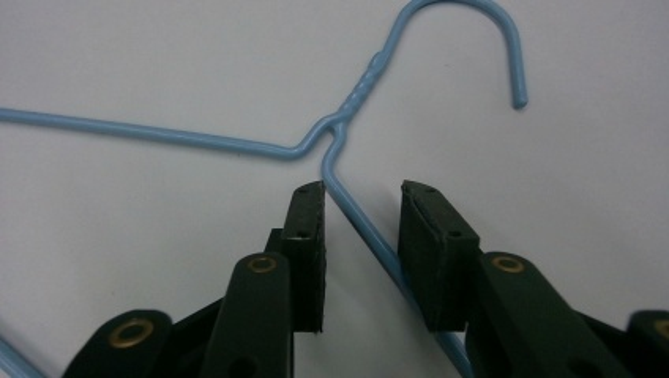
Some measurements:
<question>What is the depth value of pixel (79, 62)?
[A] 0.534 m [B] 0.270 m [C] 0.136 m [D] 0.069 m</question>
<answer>[C] 0.136 m</answer>
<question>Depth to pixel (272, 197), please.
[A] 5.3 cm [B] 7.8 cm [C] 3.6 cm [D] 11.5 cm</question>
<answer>[D] 11.5 cm</answer>
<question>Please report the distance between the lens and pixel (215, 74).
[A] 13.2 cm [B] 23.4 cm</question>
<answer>[A] 13.2 cm</answer>
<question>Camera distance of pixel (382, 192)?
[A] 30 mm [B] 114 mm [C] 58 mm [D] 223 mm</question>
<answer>[B] 114 mm</answer>
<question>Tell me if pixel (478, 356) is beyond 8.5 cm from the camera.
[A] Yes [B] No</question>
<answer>[B] No</answer>
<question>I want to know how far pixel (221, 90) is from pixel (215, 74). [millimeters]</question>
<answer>8 mm</answer>
